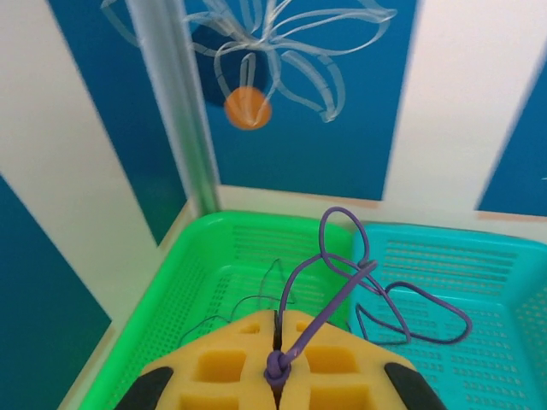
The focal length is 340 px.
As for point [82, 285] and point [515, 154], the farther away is point [515, 154].
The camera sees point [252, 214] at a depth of 523 millimeters.
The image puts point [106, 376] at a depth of 344 millimeters.
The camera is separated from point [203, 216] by 524 millimeters.
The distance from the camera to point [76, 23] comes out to 277 millimeters.
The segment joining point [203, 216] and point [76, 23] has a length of 304 millimeters.
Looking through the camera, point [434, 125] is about 392 millimeters away.
